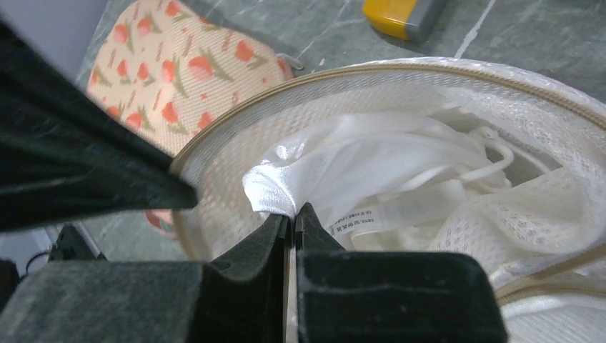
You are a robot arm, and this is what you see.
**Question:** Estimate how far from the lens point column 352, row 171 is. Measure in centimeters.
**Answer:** 14.1

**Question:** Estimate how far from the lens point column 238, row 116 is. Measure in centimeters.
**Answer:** 11.7

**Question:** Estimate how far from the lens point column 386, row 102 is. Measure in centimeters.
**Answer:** 12.7

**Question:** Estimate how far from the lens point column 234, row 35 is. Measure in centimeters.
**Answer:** 28.0

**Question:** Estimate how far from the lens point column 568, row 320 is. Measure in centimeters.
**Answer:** 14.6

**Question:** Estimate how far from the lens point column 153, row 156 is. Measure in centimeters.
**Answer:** 12.2

